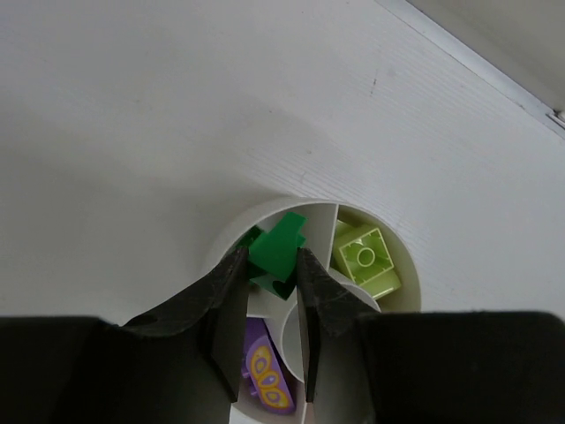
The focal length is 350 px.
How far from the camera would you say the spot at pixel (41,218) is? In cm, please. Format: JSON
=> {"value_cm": 25.3}
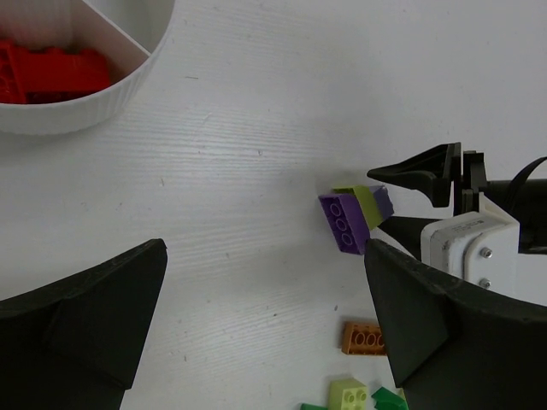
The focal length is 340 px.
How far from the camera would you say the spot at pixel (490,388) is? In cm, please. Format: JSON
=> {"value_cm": 6.6}
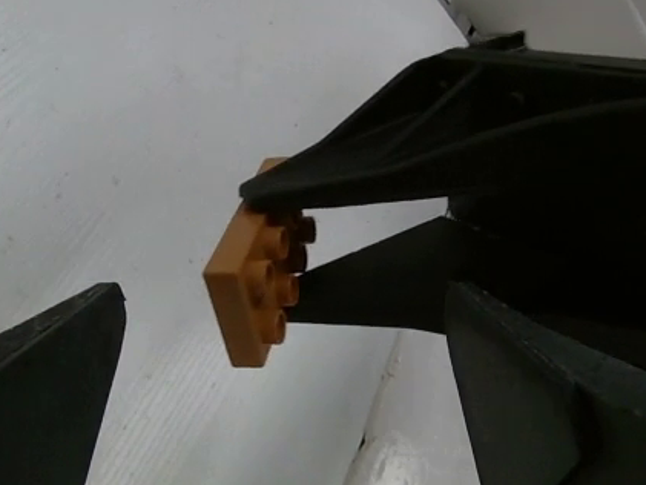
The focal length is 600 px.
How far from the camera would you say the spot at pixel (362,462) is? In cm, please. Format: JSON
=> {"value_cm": 41.3}
